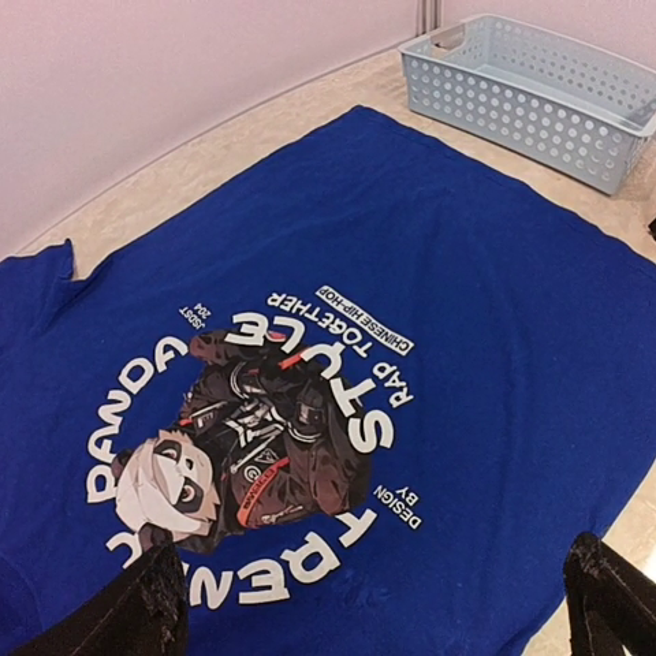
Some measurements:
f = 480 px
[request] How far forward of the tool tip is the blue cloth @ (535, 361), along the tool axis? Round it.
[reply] Looks like 23 cm.
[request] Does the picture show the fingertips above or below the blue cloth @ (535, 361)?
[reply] The fingertips appear below the blue cloth @ (535, 361) in the picture.
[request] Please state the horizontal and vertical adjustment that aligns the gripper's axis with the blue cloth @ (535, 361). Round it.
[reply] Move 12 cm to the right and 8 cm down.
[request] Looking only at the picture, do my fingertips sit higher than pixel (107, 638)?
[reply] Yes.
